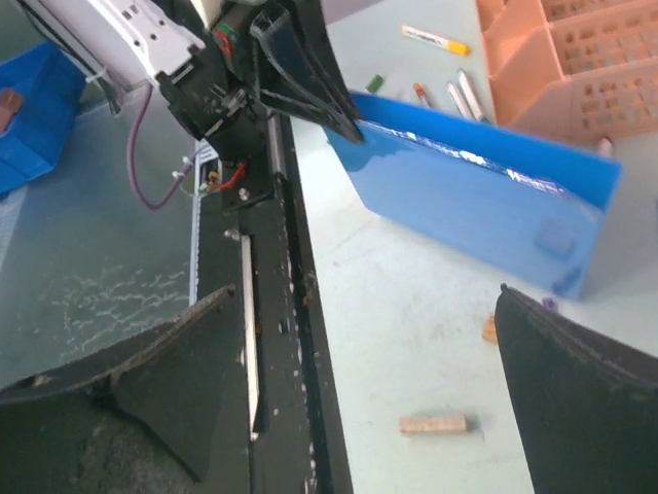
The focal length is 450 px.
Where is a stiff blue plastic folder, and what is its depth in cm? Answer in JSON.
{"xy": [497, 190], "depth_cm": 29.3}
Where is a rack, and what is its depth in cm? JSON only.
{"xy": [587, 95], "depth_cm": 40.5}
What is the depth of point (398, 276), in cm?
44.6
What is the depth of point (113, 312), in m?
0.54
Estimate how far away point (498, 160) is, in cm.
30.2
